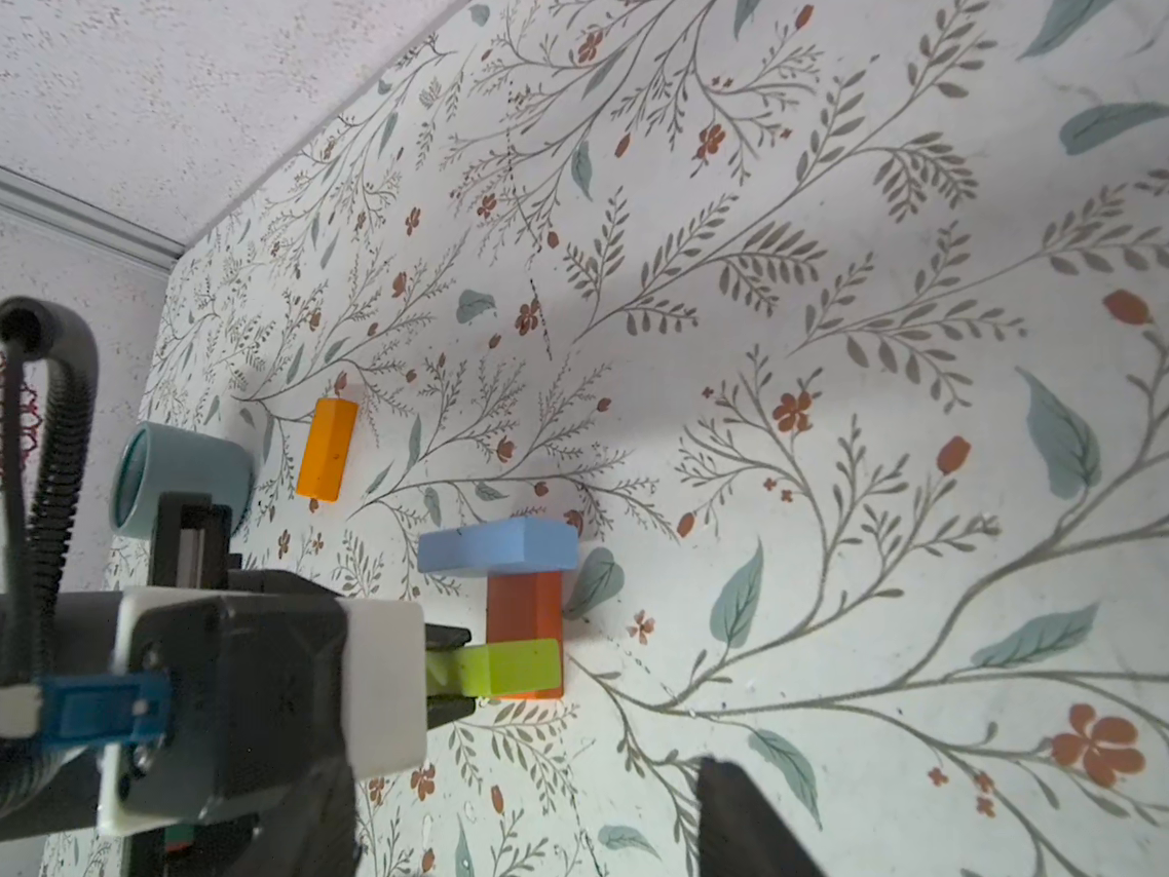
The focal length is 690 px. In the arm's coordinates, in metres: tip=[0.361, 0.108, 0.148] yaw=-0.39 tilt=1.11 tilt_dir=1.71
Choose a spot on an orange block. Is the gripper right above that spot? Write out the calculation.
Orange block: at (328, 450)
Going straight down, the gripper lands at: (884, 765)
Error right in the image ≈ -0.281 m
Error up in the image ≈ 0.156 m
Image right, in the arm's axes = (cos(yaw), sin(yaw)) = (cos(-0.39), sin(-0.39)) = (0.925, -0.380)
Image up, in the arm's axes = (-sin(yaw), cos(yaw)) = (0.380, 0.925)
Move = error right · image right + error up · image up = -0.281 · (0.925, -0.380) + 0.156 · (0.380, 0.925) = (-0.201, 0.251) m
Goal = tip + move = (0.361, 0.108) + (-0.201, 0.251) = (0.160, 0.359) m
Length of the move = √((-0.201)² + 0.251²) = 0.322 m
Lined up (within 0.02 m)? 0.322 ≥ 0.02, so no
